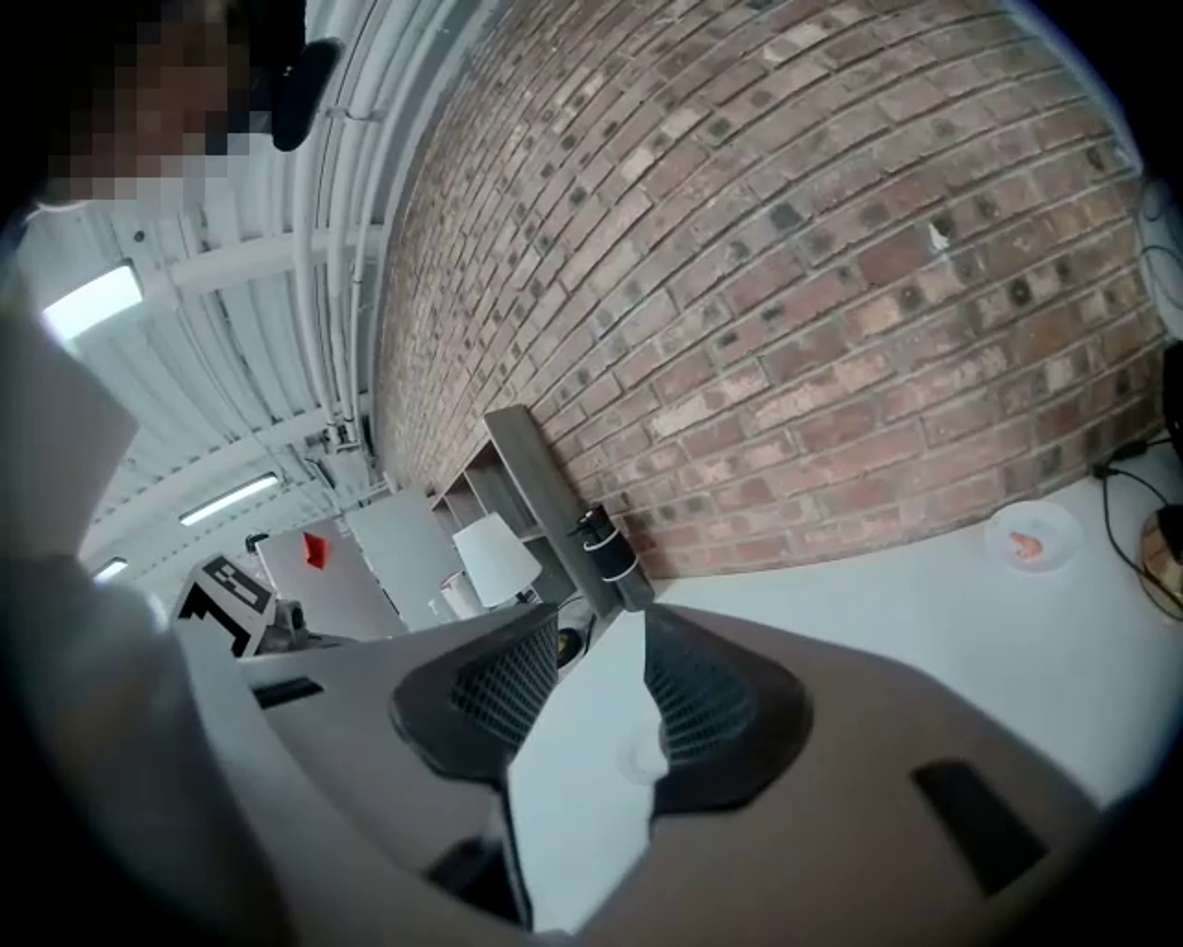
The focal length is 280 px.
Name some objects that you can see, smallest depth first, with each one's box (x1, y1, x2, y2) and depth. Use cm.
white table lamp: [455, 514, 542, 607], 55.7 cm
black cylindrical bottle: [573, 505, 654, 612], 57.7 cm
gray wooden shelf: [433, 405, 619, 620], 65.0 cm
white paper roll: [440, 572, 486, 620], 103.0 cm

